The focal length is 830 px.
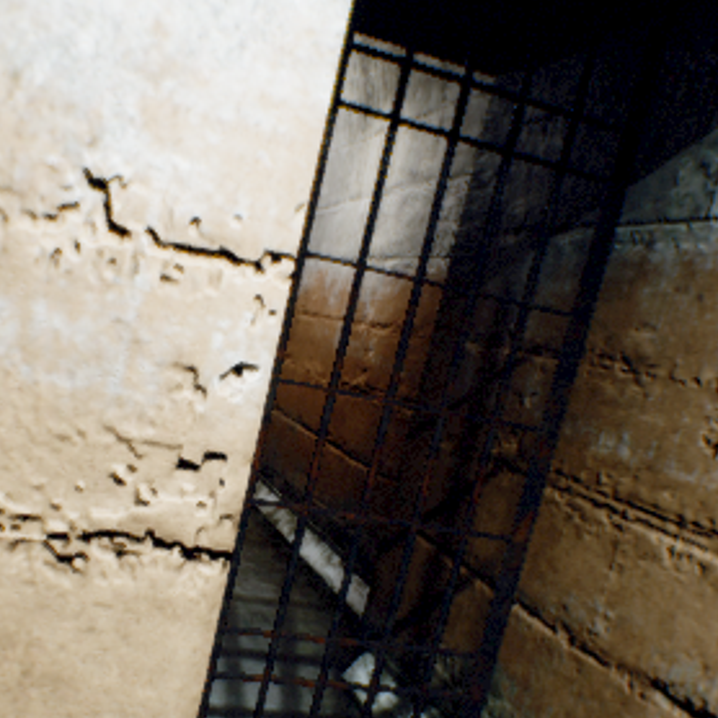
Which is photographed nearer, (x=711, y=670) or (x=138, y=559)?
(x=138, y=559)

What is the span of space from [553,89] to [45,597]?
7.34 feet

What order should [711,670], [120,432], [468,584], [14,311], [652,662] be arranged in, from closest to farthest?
[14,311]
[120,432]
[711,670]
[652,662]
[468,584]

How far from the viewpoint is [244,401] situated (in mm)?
902

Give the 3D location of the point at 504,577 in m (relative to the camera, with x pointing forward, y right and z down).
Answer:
(2.21, 0.37, 0.59)

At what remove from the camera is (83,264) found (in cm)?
82

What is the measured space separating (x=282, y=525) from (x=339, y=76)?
316 cm

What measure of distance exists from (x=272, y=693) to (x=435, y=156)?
2502 millimetres

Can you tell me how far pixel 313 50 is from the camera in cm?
89

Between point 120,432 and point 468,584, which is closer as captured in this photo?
point 120,432

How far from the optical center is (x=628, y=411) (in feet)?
6.63

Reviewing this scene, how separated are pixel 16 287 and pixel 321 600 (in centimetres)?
313

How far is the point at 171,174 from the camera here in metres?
0.85

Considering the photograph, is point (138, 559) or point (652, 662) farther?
point (652, 662)

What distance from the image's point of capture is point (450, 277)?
116 inches

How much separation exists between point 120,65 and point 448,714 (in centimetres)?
211

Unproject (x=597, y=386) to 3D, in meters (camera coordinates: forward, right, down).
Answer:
(2.14, 0.56, 0.08)

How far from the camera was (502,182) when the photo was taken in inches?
83.2

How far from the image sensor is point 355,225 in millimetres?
4751

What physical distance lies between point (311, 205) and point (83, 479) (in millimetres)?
1206

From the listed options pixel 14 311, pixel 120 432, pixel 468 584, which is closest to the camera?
pixel 14 311

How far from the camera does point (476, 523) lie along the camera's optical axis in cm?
247

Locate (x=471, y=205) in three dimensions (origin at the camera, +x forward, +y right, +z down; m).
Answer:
(2.92, 0.35, -0.49)
